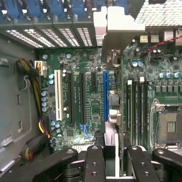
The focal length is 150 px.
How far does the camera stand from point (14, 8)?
0.143 meters

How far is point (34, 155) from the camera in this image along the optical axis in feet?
0.703

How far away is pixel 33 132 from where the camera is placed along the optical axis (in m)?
0.250

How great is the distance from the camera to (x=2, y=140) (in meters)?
0.179

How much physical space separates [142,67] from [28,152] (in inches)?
8.57

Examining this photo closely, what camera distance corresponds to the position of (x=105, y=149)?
11.6 centimetres

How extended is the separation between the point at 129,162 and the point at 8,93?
167 millimetres

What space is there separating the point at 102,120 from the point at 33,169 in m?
0.186

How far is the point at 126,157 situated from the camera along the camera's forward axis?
0.341 ft

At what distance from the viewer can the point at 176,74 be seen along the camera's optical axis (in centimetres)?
24.0

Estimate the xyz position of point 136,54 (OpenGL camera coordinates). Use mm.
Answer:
(78, 63, -251)

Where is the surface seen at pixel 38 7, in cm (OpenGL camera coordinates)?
(-4.8, 7.6, -14.1)

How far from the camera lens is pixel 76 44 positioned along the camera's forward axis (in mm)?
239

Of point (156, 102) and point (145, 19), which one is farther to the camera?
point (156, 102)

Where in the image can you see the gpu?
(112, 76)

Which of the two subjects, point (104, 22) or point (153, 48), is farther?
point (153, 48)

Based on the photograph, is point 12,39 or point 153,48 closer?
point 12,39

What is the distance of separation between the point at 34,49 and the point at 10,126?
0.133 meters
